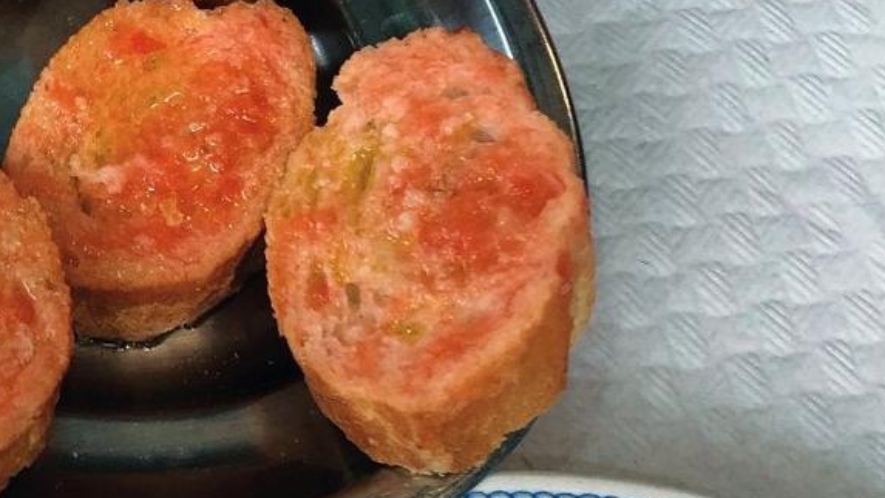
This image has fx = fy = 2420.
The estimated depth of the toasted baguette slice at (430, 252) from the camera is 0.370m.
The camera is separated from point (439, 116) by 0.382m.
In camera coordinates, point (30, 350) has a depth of 0.362m.
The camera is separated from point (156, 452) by 0.376m.
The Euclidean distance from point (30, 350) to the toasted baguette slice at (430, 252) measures 0.063m.
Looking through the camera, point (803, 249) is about 0.427m away.
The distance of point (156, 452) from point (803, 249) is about 0.129m.
